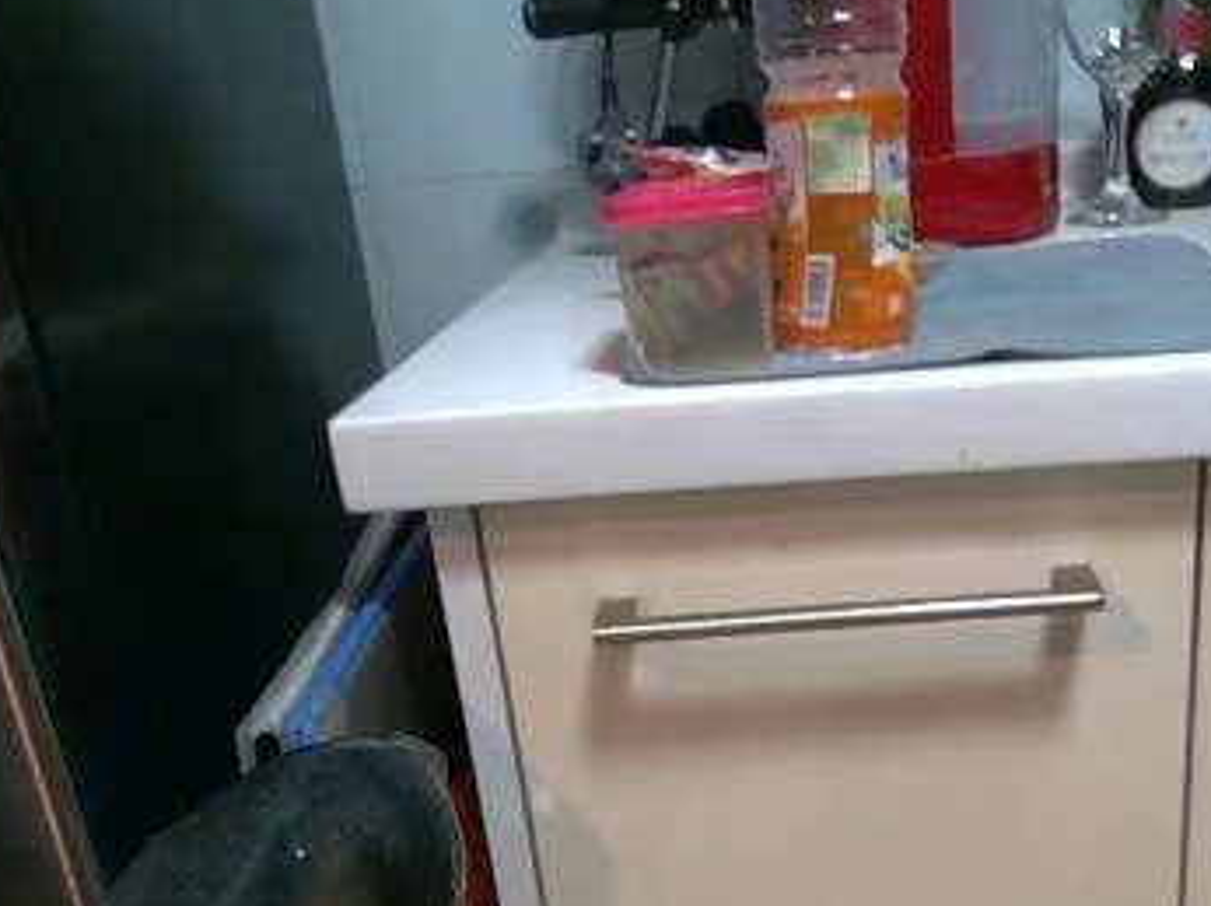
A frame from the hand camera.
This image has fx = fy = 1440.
As the camera sees it, how much left or right, up or down, and forward or back does the pink-lidded container at (691, 232) need to travel to get to the dark steel fridge at (22, 330)? Answer: left: 26.3 cm, down: 3.0 cm, forward: 2.4 cm
is the pink-lidded container at (691, 232) too wide for a gripper opening of 10 cm? Answer: no
